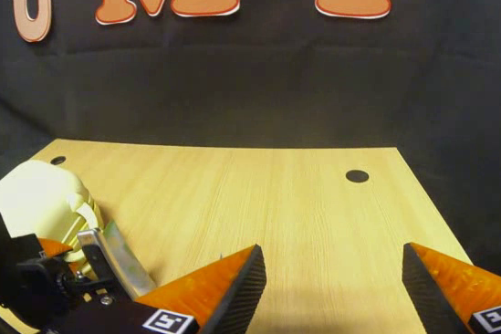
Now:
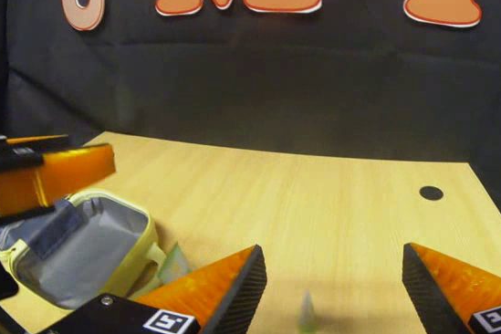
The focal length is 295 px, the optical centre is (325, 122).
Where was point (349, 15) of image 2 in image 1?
[267, 14]
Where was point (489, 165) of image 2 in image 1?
[414, 148]
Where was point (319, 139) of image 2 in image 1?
[248, 132]
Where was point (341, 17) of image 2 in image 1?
[261, 16]
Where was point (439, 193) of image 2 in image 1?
[365, 176]
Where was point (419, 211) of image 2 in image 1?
[345, 194]
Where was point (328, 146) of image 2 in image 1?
[257, 138]
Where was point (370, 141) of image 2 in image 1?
[295, 132]
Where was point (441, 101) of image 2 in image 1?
[358, 90]
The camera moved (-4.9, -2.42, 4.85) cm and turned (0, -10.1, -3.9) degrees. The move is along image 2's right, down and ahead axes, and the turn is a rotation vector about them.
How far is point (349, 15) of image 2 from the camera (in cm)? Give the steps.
Same point in image 1: (267, 14)
Lens distortion: too large to triangulate
Depth ≈ 50.6 cm
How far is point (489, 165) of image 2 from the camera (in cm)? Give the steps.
Same point in image 1: (414, 148)
Lens distortion: too large to triangulate
Depth ≈ 66.0 cm
